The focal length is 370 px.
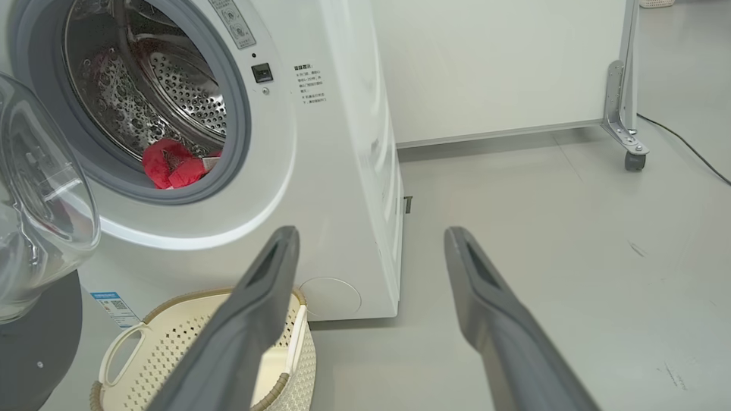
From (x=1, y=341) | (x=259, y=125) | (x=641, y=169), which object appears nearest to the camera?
(x=1, y=341)

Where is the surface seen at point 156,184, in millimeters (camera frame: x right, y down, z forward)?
(-286, -28, 503)

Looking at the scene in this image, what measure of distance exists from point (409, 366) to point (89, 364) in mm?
563

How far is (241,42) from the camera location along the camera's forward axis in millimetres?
370

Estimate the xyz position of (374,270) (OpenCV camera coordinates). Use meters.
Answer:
(0.012, 0.090, 0.522)

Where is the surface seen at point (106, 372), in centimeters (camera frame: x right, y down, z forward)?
(-31.9, 20.6, 44.6)

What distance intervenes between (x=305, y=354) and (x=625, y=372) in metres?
0.39

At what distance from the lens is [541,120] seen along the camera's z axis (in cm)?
90.1

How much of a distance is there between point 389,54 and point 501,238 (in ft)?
1.55

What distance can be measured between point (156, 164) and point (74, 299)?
20.4 cm

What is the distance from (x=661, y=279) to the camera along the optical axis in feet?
1.82

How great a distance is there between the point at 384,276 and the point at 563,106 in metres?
0.65

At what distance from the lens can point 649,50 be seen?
1.36 m

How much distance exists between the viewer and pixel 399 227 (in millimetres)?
713

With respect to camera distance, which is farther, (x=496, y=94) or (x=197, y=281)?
(x=496, y=94)

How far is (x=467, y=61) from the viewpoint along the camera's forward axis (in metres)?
0.84

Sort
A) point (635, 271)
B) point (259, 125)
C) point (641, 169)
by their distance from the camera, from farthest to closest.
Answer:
1. point (641, 169)
2. point (635, 271)
3. point (259, 125)

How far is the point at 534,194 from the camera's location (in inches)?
31.24

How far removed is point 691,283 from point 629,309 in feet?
0.34

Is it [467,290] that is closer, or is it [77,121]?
[467,290]

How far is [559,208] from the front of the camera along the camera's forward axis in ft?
2.41

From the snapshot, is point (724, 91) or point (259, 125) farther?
point (724, 91)

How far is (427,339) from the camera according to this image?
0.55 metres
